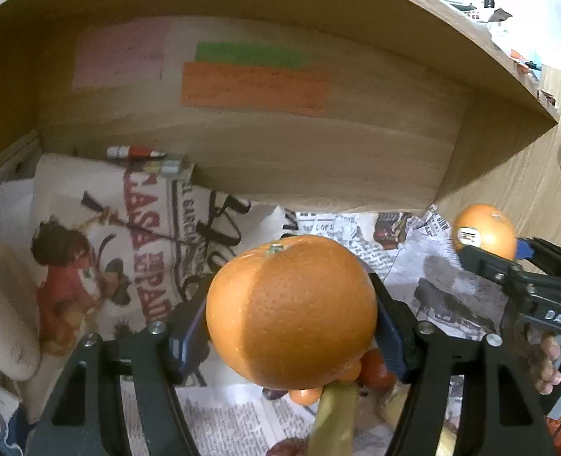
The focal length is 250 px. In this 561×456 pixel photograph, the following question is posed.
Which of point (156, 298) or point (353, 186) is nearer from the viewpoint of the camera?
point (156, 298)

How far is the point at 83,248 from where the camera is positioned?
217 mm

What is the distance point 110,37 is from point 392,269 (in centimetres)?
55.8

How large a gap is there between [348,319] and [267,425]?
0.180m

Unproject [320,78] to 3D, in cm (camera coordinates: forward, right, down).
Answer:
(30.7, 5.5, -21.1)

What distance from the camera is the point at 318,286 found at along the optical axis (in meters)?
0.080

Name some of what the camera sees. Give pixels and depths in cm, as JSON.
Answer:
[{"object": "newspaper", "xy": [235, 419], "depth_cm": 17.6}]

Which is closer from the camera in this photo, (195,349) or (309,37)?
(195,349)

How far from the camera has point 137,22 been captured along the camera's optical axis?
0.657 ft

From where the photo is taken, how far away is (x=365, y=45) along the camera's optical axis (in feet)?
0.921

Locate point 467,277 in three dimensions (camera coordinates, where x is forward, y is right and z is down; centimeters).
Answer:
(38.6, 36.4, 10.3)

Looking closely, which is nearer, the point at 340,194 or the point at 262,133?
the point at 262,133

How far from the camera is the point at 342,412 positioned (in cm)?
16.9

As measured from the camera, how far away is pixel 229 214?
12.05 inches

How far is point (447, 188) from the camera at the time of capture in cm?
44.8

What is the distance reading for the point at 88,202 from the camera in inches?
7.99

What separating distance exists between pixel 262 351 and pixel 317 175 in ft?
1.166

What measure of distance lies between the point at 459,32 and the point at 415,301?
1.131ft
